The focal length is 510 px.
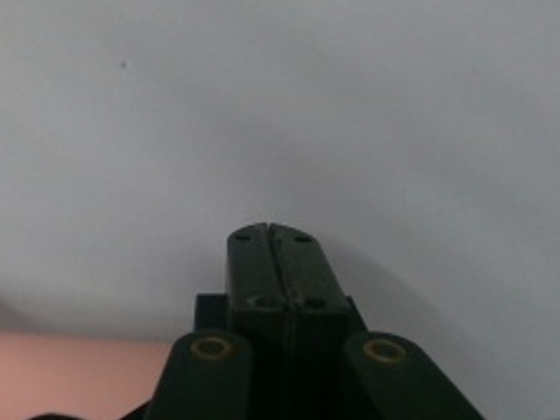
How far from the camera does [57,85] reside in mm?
128

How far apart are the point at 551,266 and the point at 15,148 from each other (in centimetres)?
13.8

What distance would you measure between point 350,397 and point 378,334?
0.012 metres

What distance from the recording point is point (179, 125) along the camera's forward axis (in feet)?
0.428

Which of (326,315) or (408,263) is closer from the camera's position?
(326,315)

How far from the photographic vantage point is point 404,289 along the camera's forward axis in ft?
0.420

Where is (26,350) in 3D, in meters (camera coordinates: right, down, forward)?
(-0.050, 0.028, 0.094)

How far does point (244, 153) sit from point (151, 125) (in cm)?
2.5

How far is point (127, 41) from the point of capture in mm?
134

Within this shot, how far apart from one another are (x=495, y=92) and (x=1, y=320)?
0.139 m

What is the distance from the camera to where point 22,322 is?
113 millimetres

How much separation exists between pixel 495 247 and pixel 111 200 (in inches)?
3.80

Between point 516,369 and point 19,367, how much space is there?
0.111 meters

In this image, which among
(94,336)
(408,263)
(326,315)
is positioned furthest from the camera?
(408,263)

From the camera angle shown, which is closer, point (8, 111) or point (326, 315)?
point (326, 315)

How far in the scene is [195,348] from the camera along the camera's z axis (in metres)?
0.071

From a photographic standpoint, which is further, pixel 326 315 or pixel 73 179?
pixel 73 179

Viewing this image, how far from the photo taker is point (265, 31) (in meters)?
0.141

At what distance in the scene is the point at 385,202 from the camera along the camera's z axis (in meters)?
0.133

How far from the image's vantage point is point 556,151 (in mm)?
143

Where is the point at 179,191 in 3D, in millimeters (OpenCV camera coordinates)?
(-25, -5, 126)

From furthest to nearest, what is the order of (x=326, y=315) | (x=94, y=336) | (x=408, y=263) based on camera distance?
(x=408, y=263) > (x=94, y=336) > (x=326, y=315)

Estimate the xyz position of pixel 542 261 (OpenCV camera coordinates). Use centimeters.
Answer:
(6.4, 1.3, 13.5)
